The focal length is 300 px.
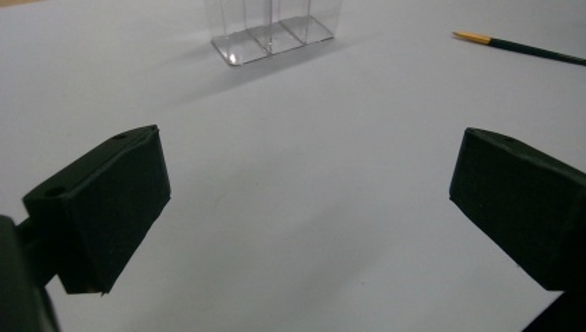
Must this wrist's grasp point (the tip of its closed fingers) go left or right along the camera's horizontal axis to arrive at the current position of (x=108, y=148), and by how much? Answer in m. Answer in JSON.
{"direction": "left", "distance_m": 0.049}

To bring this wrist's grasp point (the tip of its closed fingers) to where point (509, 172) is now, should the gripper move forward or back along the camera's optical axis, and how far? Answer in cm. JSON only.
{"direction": "back", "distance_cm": 3.7}

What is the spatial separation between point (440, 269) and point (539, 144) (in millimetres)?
156

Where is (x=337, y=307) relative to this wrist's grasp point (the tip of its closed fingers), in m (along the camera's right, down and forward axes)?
(0.020, 0.082, 0.056)

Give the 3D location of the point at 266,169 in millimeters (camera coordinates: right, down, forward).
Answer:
(-20, 2, 218)

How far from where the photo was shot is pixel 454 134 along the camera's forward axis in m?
0.25

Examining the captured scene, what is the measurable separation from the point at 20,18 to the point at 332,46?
33.7 centimetres

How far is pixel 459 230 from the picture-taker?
0.20 metres

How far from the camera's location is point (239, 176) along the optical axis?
0.21 m

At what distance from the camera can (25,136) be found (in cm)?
22.5

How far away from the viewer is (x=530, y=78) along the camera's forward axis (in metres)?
0.30

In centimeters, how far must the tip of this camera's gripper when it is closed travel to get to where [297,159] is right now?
11.8

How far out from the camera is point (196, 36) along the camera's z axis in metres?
0.32

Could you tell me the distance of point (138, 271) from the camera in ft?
0.56

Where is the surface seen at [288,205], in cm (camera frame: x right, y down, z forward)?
(-0.3, 2.6, 20.1)

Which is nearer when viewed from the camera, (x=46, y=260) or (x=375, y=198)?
(x=46, y=260)

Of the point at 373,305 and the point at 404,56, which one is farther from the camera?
the point at 404,56

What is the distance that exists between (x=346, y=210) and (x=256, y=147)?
0.08m

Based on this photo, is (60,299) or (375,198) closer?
(60,299)

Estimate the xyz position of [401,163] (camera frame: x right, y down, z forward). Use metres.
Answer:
(0.082, -0.002, 0.228)

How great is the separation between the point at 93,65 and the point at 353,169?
260 mm

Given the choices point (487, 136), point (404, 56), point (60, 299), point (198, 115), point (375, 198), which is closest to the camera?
point (487, 136)

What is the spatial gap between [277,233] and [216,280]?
1.76 inches

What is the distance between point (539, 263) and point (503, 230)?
10 millimetres

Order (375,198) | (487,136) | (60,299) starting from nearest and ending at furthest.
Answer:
(487,136) < (60,299) < (375,198)

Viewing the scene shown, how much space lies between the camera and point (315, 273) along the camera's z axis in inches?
6.88

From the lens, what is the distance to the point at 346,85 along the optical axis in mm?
284
